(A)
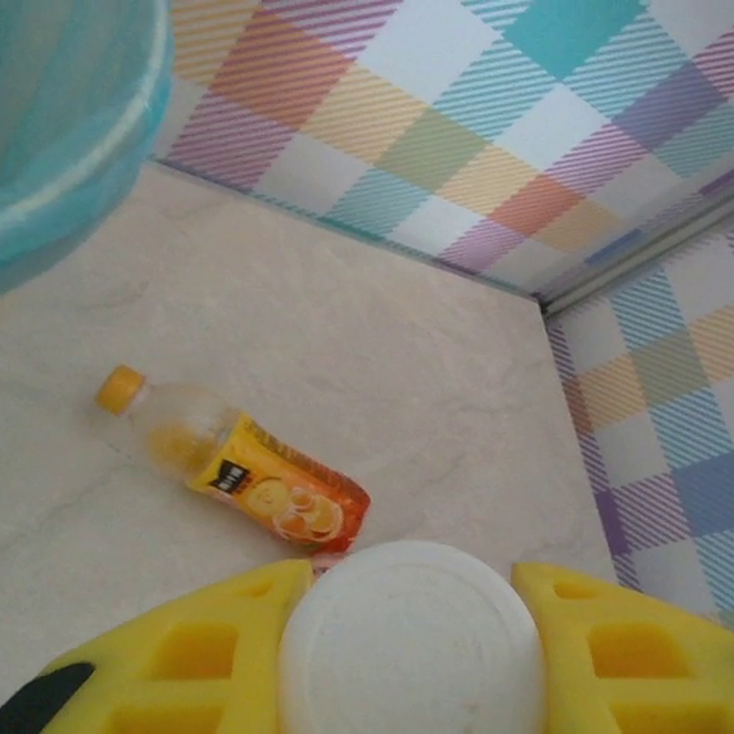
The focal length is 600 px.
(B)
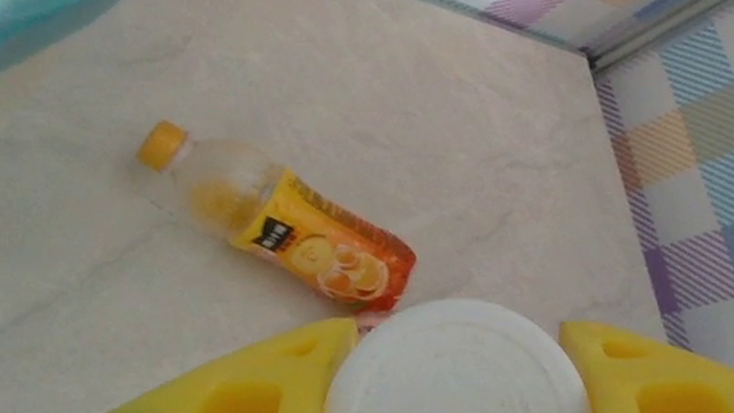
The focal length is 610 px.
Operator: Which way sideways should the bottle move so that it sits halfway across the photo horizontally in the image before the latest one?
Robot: Right
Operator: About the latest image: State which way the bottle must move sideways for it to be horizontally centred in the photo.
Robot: Right
